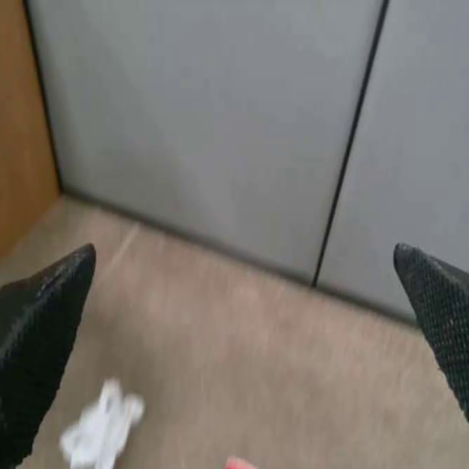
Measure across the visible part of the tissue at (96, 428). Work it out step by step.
Physical size ≈ 6.2 cm
Opposite edges: (79, 416), (124, 448)
Size in the image = √((124 - 79)² + (448 - 416)²) = 55 px
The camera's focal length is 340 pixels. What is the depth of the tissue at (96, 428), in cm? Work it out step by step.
Distance from the camera = focal length · physical size / size in the image = 340 · 6.2 / 55 = 38.3 cm
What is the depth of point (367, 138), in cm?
43.7
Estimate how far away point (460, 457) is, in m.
0.405
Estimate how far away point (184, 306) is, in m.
0.516
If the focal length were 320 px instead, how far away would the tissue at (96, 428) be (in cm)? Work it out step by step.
Distance from the camera = focal length · physical size / size in the image = 320 · 6.2 / 55 = 36.1 cm
